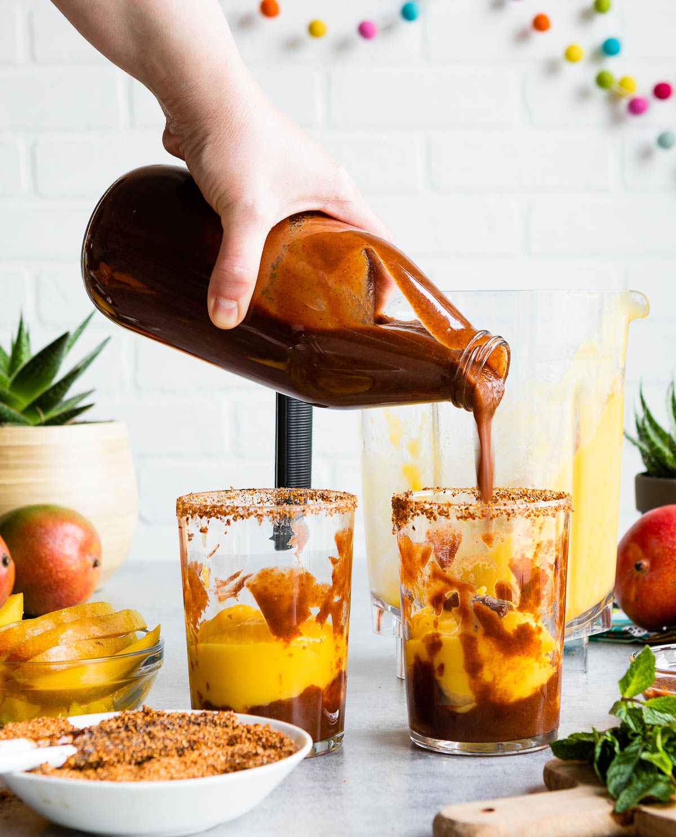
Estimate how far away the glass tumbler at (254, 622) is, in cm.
52.7
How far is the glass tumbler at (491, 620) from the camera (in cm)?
51.9
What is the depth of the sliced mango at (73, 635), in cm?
56.5
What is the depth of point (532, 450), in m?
0.67
